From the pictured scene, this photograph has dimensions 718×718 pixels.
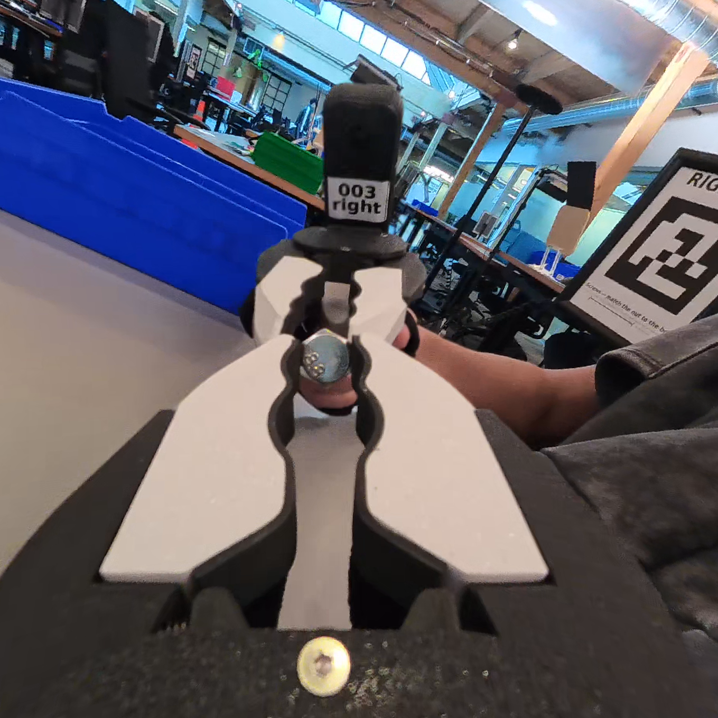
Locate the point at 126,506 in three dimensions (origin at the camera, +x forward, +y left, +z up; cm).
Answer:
(6.9, 4.0, -2.5)

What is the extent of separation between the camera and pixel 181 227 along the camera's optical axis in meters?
0.380

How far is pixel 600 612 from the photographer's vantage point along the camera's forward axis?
0.059 metres

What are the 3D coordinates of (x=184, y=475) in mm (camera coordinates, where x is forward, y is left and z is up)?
(75, 32, -21)

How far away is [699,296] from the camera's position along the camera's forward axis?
66.7 centimetres

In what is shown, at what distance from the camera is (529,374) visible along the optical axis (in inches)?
19.08

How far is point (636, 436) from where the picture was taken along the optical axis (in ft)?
0.964

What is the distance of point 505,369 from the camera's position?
470 mm

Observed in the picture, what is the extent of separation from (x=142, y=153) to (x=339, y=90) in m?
0.415

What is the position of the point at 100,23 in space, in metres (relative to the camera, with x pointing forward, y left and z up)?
(2.691, 1.681, 2.160)

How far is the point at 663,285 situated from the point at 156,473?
832 millimetres

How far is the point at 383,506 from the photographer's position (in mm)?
72

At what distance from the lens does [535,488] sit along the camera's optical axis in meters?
0.078

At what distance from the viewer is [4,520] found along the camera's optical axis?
0.159m

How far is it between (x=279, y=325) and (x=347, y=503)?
138 millimetres
